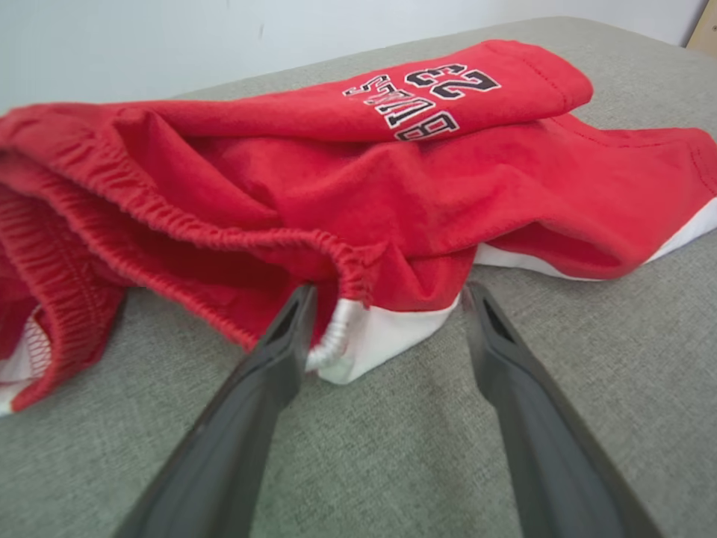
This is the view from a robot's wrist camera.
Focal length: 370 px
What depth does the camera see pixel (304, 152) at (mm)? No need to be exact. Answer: approx. 135 mm
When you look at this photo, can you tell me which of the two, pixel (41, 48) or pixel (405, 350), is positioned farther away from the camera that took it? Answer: pixel (41, 48)
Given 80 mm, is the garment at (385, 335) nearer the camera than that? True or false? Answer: false
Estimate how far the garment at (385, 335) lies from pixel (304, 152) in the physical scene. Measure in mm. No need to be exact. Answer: approx. 73 mm
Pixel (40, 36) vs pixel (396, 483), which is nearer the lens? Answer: pixel (396, 483)
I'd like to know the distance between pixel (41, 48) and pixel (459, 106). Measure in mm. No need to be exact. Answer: approx. 427 mm
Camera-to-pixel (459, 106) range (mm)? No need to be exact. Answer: approx. 145 mm
